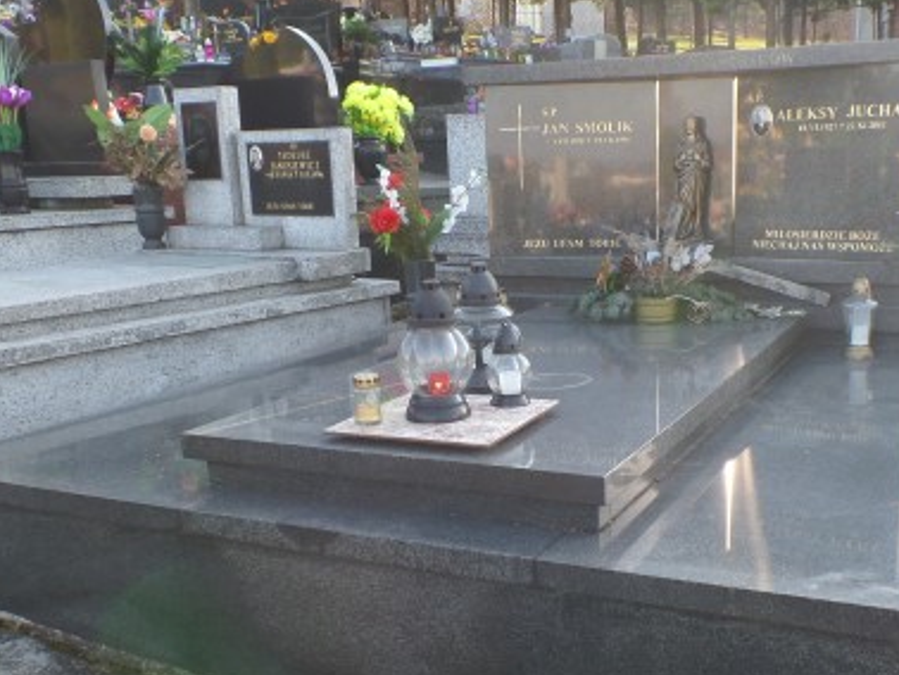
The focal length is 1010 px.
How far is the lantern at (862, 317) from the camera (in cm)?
344.6
